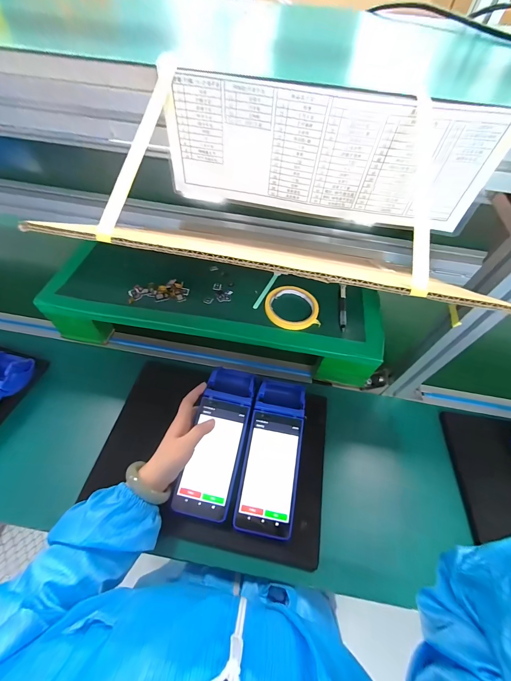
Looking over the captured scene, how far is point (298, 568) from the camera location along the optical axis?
14.46 inches

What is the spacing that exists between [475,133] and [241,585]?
554 mm

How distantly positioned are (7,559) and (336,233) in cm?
77.9

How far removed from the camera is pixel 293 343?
1.577ft

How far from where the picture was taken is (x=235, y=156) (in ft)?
0.865

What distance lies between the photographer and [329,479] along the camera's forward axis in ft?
1.548

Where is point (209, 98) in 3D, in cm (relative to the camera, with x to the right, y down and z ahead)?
(-3.8, -20.1, 23.1)

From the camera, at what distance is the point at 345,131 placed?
226mm

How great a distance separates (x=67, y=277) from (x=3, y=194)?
1.574 meters

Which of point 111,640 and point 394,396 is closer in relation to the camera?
point 111,640

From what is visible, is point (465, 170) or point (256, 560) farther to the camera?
point (256, 560)

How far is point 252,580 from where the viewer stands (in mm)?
374

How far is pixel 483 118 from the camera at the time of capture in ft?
0.687

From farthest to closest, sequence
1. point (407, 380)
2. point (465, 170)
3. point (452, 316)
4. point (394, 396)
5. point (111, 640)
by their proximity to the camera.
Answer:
point (394, 396) → point (407, 380) → point (452, 316) → point (465, 170) → point (111, 640)

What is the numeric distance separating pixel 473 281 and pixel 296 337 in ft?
0.817

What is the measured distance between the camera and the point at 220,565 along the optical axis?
0.371 m

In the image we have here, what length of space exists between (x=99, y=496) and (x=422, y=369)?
1.587 feet

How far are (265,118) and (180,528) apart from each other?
47.8 cm

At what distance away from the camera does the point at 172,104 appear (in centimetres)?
23.9

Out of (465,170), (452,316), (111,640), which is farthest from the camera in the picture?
(452,316)

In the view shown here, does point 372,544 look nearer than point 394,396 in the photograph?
Yes

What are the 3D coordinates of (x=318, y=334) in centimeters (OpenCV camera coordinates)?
(10.6, -1.1, 47.0)

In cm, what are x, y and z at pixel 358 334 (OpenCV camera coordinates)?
(17.5, -1.1, 46.8)
